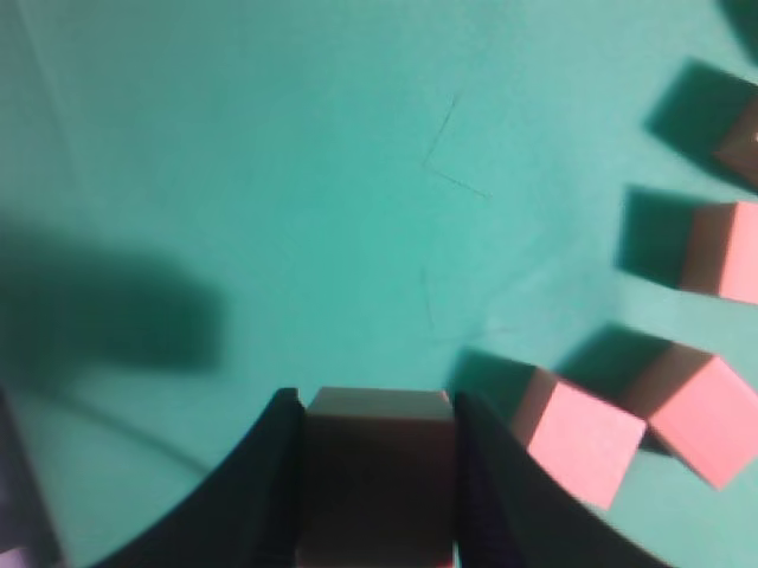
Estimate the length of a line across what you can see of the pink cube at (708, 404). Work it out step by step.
Actual span ≈ 3.1 cm
Endpoints: (667, 447), (737, 375)
Span in pixels = √((737 - 667)² + (447 - 375)²) = 100 px
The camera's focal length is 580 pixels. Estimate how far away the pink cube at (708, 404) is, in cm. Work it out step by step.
Depth = focal length × actual span / span in pixels = 580 × 3.1 / 100 = 18.0 cm
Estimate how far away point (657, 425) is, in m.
0.184
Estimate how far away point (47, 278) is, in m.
0.228
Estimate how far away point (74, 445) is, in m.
0.227
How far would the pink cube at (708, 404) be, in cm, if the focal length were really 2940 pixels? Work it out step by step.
Depth = focal length × actual span / span in pixels = 2940 × 3.1 / 100 = 91.1 cm
